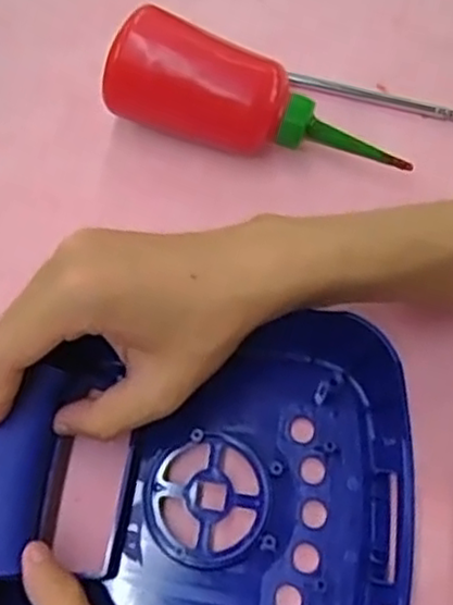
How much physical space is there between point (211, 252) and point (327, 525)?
134 millimetres

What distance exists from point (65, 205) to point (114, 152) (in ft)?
0.140

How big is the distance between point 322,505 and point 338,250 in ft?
0.381

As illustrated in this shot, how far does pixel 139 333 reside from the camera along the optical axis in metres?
0.302

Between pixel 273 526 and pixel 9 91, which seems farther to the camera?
pixel 9 91

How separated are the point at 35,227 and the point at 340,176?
17.7 centimetres

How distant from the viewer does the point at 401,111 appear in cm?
43.8

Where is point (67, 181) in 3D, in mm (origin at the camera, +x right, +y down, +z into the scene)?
(-93, -72, 420)

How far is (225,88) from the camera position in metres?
0.387

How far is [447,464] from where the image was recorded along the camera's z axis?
368mm

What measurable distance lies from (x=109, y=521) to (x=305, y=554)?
8.9 cm

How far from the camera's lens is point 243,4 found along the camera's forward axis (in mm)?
461

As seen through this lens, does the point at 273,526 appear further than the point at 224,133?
No

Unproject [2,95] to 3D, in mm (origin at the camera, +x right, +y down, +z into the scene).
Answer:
(-140, -129, 439)

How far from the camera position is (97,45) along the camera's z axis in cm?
44.6

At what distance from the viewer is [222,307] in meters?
0.312

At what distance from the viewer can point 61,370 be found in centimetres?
33.6

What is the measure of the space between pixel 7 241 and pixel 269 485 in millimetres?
191

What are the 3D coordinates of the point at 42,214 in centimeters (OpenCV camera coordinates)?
(-10.5, -5.1, 41.1)

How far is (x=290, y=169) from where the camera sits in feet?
1.385
